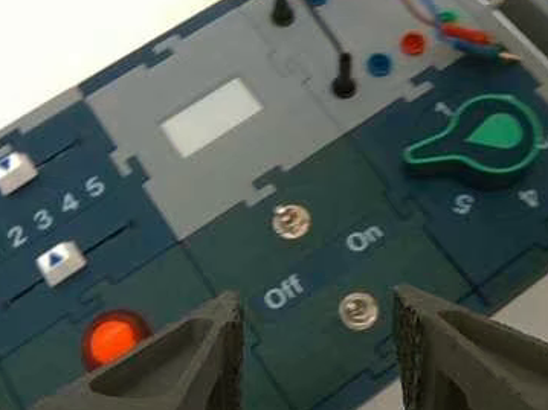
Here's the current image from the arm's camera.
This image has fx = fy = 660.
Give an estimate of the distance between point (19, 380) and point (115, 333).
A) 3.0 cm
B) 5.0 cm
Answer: B
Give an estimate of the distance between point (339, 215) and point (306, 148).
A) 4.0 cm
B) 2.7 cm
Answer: A
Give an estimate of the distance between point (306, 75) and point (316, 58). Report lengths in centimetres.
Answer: 1.2 cm
